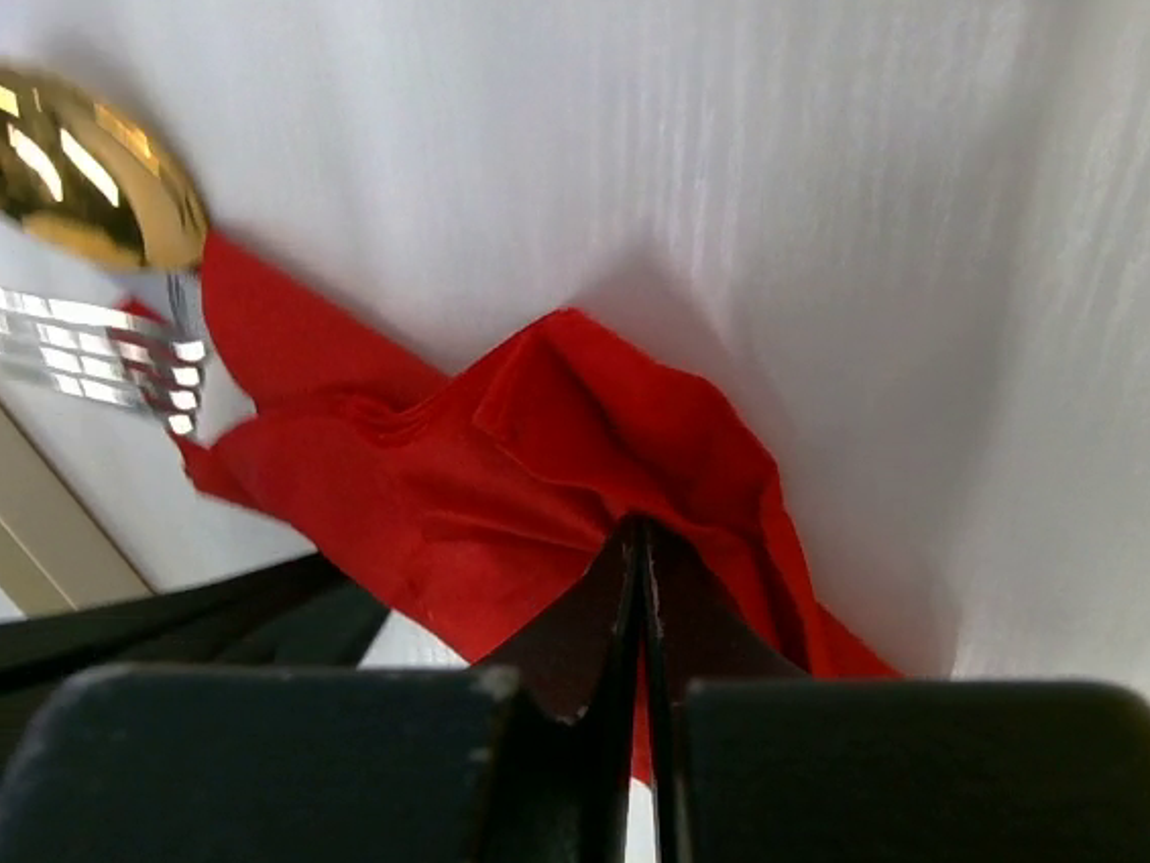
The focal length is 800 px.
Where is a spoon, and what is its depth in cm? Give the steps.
Pixel: (90, 182)
Opposite edges: (67, 251), (144, 128)
Size in the image = √((144 - 67)² + (251 - 128)²) = 145 px
Physical size ≈ 3.0 cm
Distance from the camera = focal length × physical size / size in the image = 800 × 3.0 / 145 = 16.6 cm
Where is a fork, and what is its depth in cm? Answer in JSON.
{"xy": [131, 363], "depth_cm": 20.6}
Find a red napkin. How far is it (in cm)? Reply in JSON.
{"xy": [467, 495], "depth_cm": 15.1}
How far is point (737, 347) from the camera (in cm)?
12.5
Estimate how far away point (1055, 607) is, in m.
0.120
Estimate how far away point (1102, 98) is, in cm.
9.0
